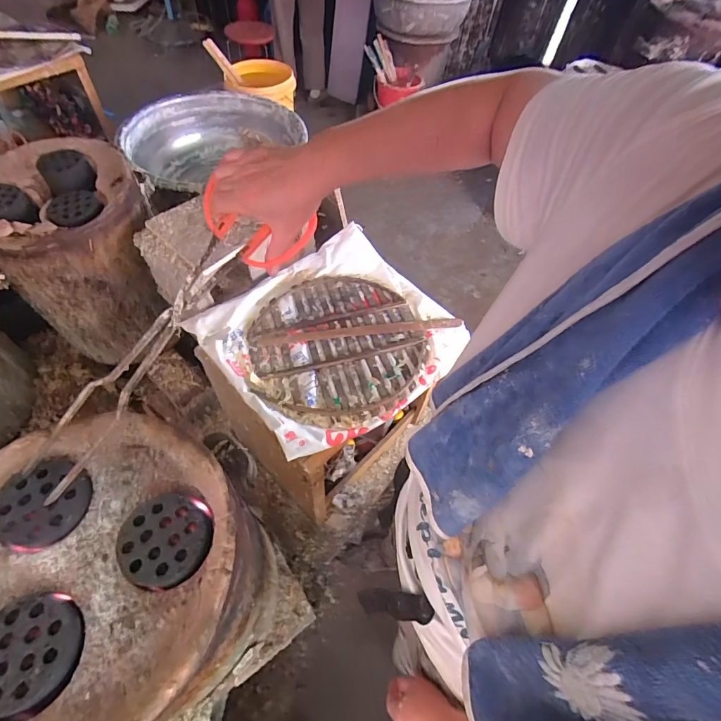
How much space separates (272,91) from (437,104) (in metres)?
1.33

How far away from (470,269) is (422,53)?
4.173ft

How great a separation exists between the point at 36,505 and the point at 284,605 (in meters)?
0.55

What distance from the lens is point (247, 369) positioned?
794 mm

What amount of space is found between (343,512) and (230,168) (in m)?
0.95

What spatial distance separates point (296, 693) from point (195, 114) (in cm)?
179.6

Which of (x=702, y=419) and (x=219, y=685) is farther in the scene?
(x=219, y=685)

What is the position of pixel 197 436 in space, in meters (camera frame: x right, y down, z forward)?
(-0.485, 0.224, 1.162)

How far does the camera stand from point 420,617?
0.44m

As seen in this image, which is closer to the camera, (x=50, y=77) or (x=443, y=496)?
(x=443, y=496)

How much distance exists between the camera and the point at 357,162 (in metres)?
0.37

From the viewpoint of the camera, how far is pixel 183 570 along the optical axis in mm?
454

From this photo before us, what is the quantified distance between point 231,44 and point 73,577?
2675 millimetres

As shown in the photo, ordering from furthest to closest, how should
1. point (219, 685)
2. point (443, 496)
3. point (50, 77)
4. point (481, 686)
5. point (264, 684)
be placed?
1. point (50, 77)
2. point (264, 684)
3. point (219, 685)
4. point (443, 496)
5. point (481, 686)

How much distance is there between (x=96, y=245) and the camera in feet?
2.63

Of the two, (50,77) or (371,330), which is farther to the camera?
(50,77)

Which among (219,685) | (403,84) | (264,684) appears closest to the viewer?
(219,685)

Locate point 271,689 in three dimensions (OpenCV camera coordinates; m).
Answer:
(-0.232, 0.846, 1.038)

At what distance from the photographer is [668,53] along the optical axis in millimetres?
1625

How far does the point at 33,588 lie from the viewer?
448 mm

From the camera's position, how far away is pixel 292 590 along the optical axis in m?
0.86

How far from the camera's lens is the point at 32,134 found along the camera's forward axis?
4.929 feet

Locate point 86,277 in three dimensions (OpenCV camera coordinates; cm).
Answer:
(-60.4, -18.3, 84.2)
